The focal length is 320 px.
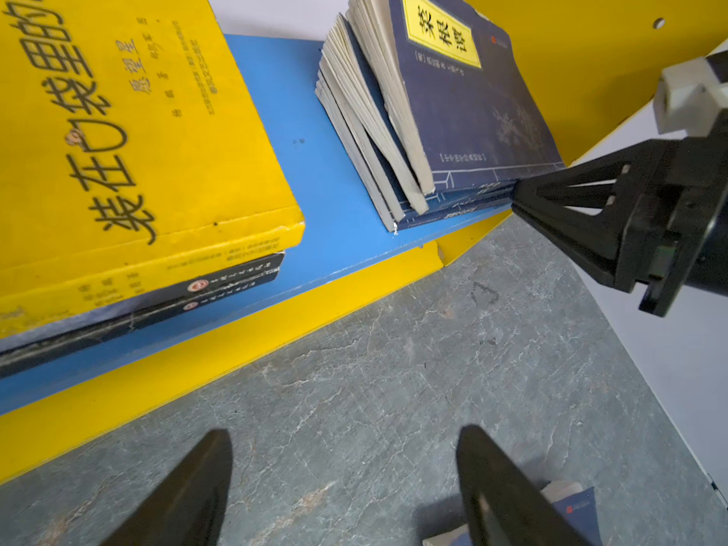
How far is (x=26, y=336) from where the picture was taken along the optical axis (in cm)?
9.4

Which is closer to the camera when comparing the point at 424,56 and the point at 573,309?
the point at 424,56

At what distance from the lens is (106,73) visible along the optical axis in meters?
0.107

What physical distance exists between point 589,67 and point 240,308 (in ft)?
1.031

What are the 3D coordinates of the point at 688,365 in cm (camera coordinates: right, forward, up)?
(45.2, 49.5, -12.0)

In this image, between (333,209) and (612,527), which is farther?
(612,527)

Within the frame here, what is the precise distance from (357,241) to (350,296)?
0.489 ft

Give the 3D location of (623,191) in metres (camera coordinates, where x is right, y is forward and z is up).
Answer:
(0.145, 0.193, 0.043)

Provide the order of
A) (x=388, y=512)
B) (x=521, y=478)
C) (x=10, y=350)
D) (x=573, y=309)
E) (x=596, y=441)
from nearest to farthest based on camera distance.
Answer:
(x=521, y=478) < (x=10, y=350) < (x=388, y=512) < (x=596, y=441) < (x=573, y=309)

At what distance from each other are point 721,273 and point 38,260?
276mm

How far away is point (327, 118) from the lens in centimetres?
24.6

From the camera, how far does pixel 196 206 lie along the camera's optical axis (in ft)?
0.348

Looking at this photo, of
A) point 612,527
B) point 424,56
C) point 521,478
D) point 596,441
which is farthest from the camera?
point 596,441

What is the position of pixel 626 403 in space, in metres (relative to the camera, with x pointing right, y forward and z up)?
(0.358, 0.480, -0.167)

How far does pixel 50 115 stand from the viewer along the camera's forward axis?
0.093m

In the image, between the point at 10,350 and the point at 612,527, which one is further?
the point at 612,527

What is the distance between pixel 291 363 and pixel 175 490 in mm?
235

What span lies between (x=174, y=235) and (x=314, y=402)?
227mm

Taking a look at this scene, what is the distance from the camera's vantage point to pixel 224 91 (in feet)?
0.421

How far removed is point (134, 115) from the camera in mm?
106

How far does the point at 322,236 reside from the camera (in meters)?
0.194

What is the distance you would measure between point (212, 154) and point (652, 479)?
59.1cm

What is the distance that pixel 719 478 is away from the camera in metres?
0.499
